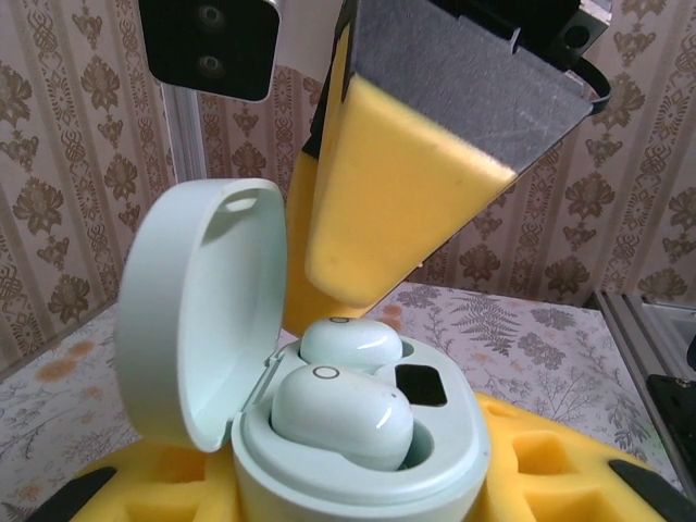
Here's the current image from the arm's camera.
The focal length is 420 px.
**Question:** Looking at this photo, what's the depth of the charging case at [357, 487]? Give it in centimeters.
**Answer:** 5.0 cm

**Question:** Range to the lid at [201, 315]? Give it in centimeters.
**Answer:** 7.1 cm

**Question:** For this image, determine the depth of the spot at [649, 255]. Give it in centimeters.
**Answer:** 64.2 cm

**Question:** The spot at [358, 275] and the spot at [510, 234]: how much farther off is the second one? Give it in centimeters.
**Answer:** 60.6 cm

**Question:** How far is the spot at [679, 500] from me, looking through this camera? Give it in centimeters.
**Answer:** 5.4 cm

**Question:** What's the depth of the spot at [59, 283] in this frame? Give it in centimeters.
**Answer:** 57.5 cm

**Question:** How far does the lid at [201, 315] sit from the charging case at [357, 487]? Give it in centimeters.
**Answer:** 3.8 cm

